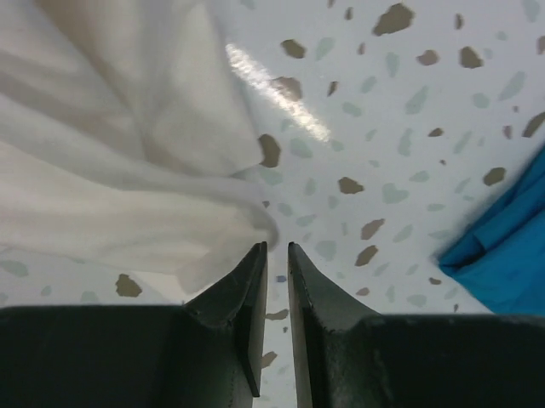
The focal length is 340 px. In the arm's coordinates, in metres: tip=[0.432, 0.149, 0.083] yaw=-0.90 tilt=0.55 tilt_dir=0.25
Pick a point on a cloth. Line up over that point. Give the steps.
Cloth: at (125, 123)
Going straight down, the gripper lands at: (256, 209)
Gap right in the image: about -0.062 m
Gap up in the image: about 0.053 m
Image right, in the arm's axes = (cos(yaw), sin(yaw)) = (cos(-0.90), sin(-0.90)) = (0.622, -0.783)
Image up, in the arm's axes = (-sin(yaw), cos(yaw)) = (0.783, 0.622)
Move = gap right * image right + gap up * image up = -0.062 * (0.622, -0.783) + 0.053 * (0.783, 0.622) = (0.003, 0.082) m
Target = tip + move = (0.432, 0.149) + (0.003, 0.082) = (0.435, 0.231) m
Length of the move = sqrt(0.003^2 + 0.082^2) = 0.082 m
Lined up before moving (within 0.02 m)? 0.082 >= 0.02, so no
